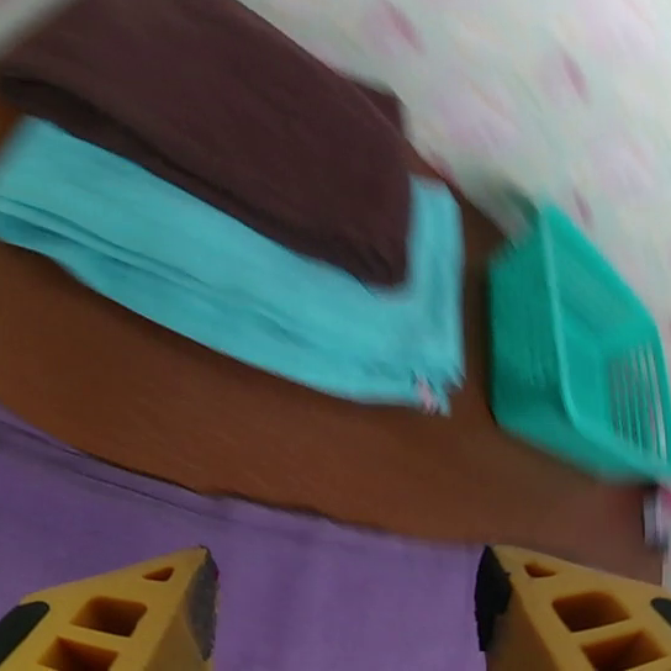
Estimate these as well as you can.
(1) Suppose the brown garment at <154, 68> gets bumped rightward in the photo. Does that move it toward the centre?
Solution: yes
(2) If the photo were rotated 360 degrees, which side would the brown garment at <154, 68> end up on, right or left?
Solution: left
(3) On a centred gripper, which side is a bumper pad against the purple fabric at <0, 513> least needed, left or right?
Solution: right
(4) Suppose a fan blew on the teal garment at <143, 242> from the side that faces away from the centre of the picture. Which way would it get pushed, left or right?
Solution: right
